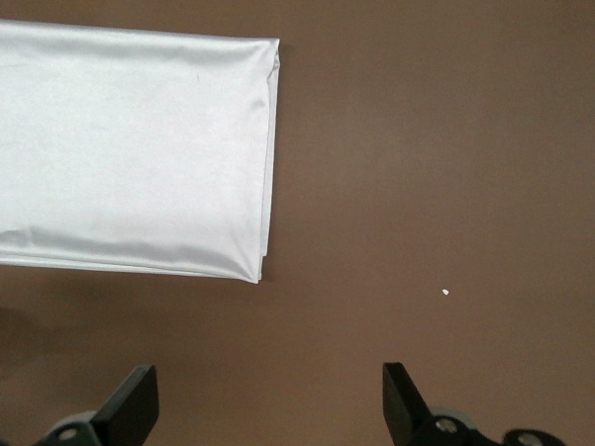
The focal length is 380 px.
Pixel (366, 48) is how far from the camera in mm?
554
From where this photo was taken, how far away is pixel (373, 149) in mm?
569
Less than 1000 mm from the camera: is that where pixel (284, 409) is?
Yes.
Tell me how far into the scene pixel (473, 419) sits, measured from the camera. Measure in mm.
614
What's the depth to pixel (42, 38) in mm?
544
